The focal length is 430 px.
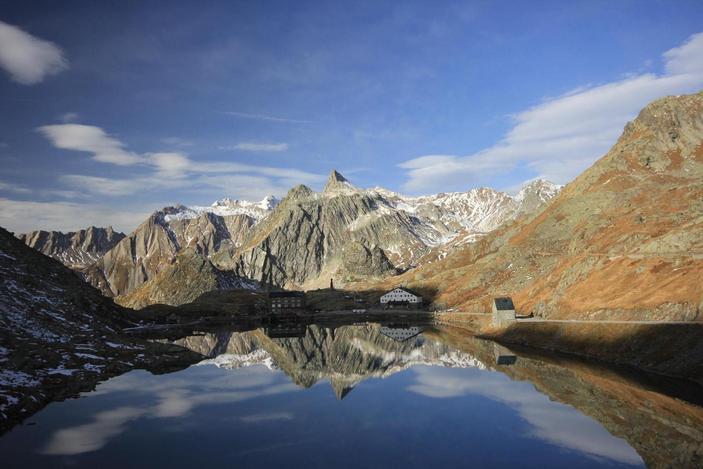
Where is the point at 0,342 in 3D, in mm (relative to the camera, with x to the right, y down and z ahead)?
(-46798, 14327, 57656)

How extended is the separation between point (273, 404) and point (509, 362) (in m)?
39.5

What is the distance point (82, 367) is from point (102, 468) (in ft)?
120

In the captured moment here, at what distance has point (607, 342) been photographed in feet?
217

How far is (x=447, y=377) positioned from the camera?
64.4 meters

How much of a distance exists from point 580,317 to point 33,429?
80.6 meters

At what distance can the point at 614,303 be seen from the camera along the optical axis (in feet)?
237

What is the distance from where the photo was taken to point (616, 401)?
45.6 meters

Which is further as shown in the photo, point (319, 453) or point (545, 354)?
point (545, 354)

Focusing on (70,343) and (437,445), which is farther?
(70,343)

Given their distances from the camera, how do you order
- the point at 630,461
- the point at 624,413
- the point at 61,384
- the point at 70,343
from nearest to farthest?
1. the point at 630,461
2. the point at 624,413
3. the point at 61,384
4. the point at 70,343

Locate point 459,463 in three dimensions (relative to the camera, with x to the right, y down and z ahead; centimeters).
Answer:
(831, 1764, 3338)

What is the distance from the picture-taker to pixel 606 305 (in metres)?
73.5

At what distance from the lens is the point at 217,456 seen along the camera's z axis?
35375 millimetres

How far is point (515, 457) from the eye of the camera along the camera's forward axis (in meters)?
34.3

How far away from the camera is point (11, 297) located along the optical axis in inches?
2820

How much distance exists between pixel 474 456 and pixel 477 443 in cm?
328

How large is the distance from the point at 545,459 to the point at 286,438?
2197 centimetres

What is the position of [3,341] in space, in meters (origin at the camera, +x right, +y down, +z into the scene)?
(-46.70, 14.38, 58.06)

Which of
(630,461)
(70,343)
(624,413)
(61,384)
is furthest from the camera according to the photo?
(70,343)

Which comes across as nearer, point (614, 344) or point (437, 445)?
point (437, 445)

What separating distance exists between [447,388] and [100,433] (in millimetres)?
40780

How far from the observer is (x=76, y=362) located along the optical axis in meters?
63.9
